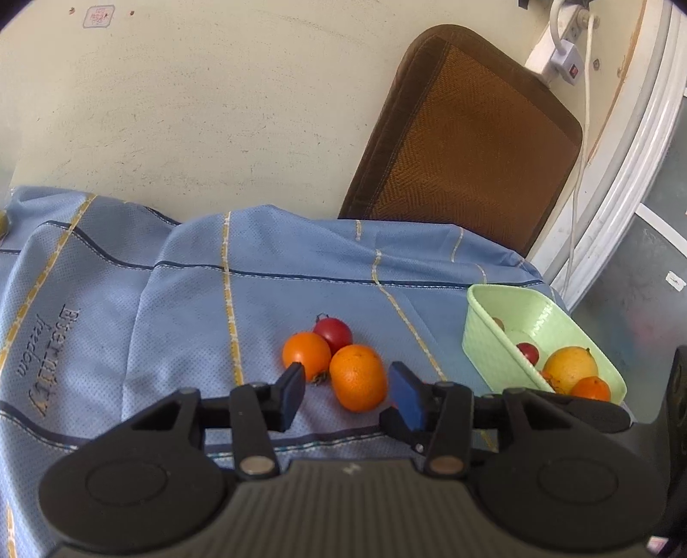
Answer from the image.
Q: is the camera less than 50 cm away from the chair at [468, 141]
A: yes
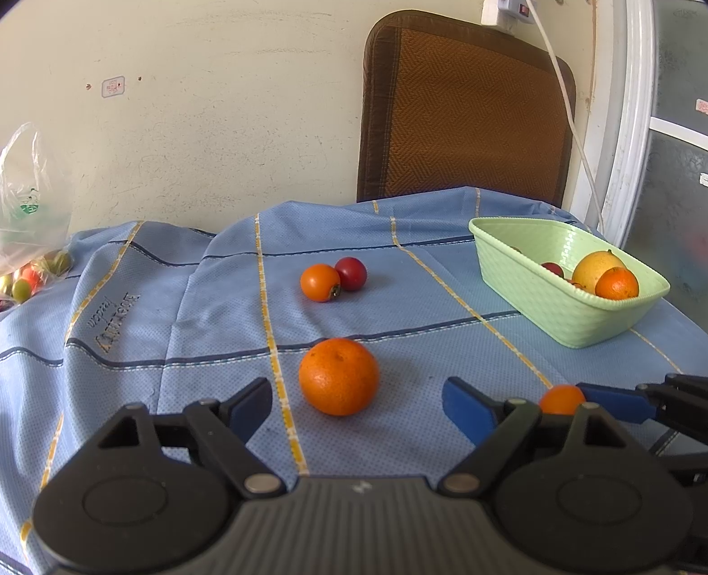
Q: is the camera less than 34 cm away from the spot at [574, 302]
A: yes
